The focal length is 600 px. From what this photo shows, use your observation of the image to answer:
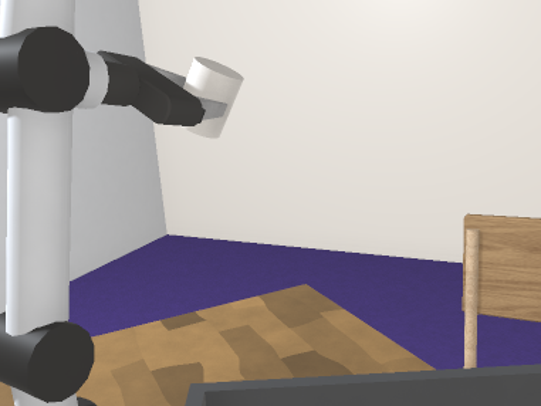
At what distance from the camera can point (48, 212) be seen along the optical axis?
55.6 centimetres

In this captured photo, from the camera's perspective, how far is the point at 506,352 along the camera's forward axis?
7.906 ft

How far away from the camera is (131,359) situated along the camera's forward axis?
31.24 inches

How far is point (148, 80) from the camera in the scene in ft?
2.13

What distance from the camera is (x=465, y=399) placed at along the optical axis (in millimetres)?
389

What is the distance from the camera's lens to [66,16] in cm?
55.5

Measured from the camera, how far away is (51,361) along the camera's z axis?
1.820 ft

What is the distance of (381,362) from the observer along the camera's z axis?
742mm
